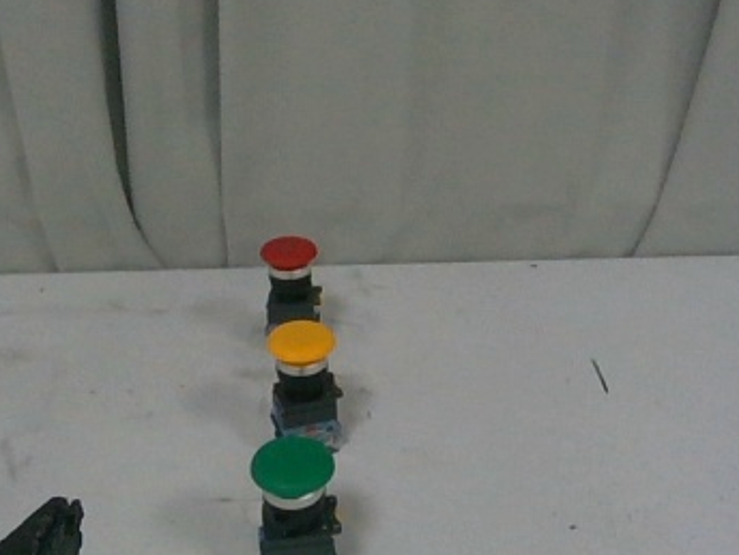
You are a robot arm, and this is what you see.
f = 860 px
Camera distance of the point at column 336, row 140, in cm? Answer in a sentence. Seen from the camera, the point at column 336, row 140 lies at a depth of 63.0 centimeters.
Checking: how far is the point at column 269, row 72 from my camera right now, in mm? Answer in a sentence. The z-distance from the camera to the point at column 269, row 72 is 596 millimeters.
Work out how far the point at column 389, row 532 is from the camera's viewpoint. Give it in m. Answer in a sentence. From the lens, the point at column 389, row 532 is about 0.452 meters away.
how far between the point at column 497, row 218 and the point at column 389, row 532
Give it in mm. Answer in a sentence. As the crow flies, the point at column 497, row 218 to the point at column 389, row 532 is 305 millimeters.
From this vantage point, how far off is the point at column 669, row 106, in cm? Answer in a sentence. The depth of the point at column 669, row 106 is 63.9 centimeters.
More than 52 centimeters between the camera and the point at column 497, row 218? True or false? True
